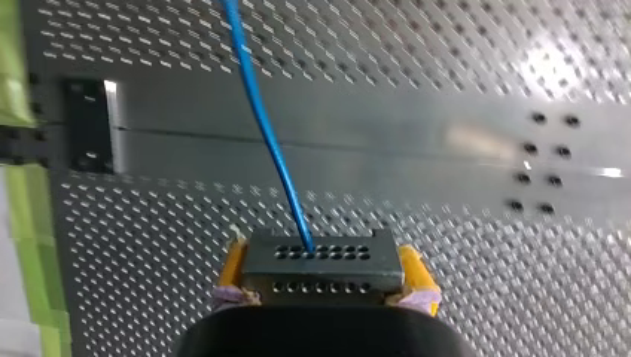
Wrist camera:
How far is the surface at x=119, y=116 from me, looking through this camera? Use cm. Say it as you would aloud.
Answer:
forty-six centimetres
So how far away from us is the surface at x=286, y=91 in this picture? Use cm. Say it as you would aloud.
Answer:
forty-three centimetres
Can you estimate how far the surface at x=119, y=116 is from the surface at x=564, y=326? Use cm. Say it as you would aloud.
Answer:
fifty-two centimetres
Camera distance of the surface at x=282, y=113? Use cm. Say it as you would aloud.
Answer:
forty-four centimetres
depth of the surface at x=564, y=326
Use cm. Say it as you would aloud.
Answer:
forty-nine centimetres
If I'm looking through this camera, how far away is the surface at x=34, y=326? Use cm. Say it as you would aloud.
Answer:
fifty-seven centimetres
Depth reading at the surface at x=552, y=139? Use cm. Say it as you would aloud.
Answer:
forty-two centimetres
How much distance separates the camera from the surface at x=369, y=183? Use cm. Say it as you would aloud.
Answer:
forty-six centimetres
